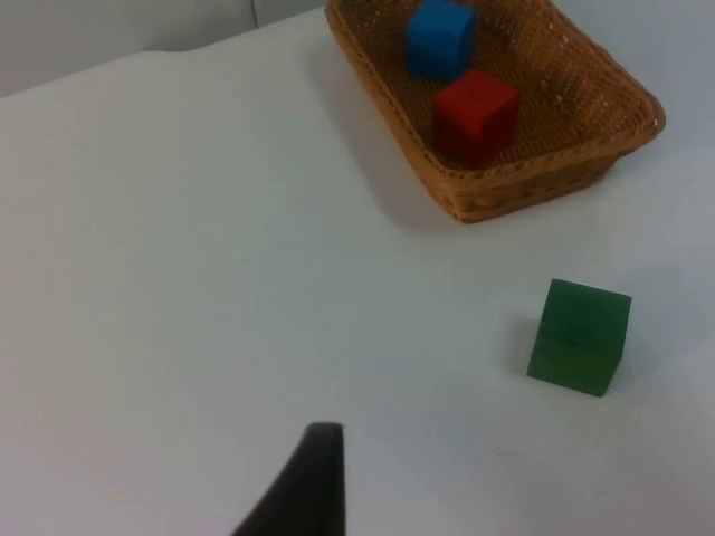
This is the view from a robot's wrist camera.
The basket at (525,183) is how far from the camera?
=> 51.1 centimetres
The green cube at (578,338) is how far from the camera?
=> 41.6 centimetres
Pixel (320,47) is how far from the camera?
=> 71.4 centimetres
Pixel (118,484) is how far from the camera?
=> 41.7 centimetres
Pixel (86,514) is how far from the camera?
=> 40.6 centimetres
